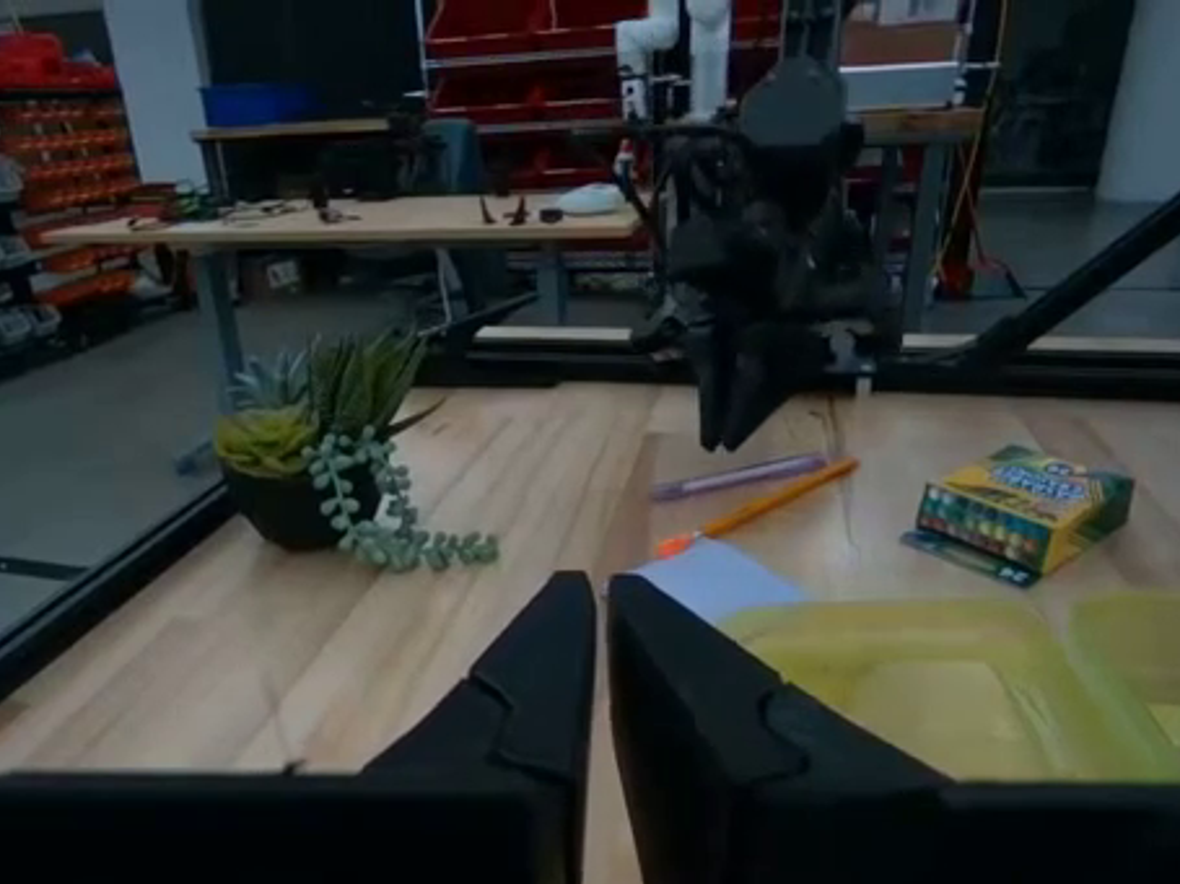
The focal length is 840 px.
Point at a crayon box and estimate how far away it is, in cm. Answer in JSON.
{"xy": [1028, 506], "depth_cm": 44.7}
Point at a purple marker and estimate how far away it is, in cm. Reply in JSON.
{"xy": [797, 465], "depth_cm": 58.9}
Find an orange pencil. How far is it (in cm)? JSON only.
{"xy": [722, 527], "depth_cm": 50.8}
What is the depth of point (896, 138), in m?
2.017
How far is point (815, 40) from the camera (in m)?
0.617
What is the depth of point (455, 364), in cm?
79.1
